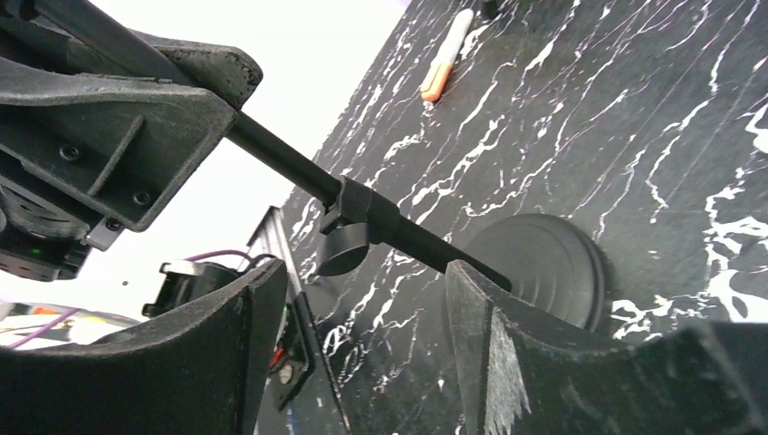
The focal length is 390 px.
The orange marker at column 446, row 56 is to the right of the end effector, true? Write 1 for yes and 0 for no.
1
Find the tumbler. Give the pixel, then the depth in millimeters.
I can't spot any tumbler.
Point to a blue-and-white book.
I don't see a blue-and-white book.
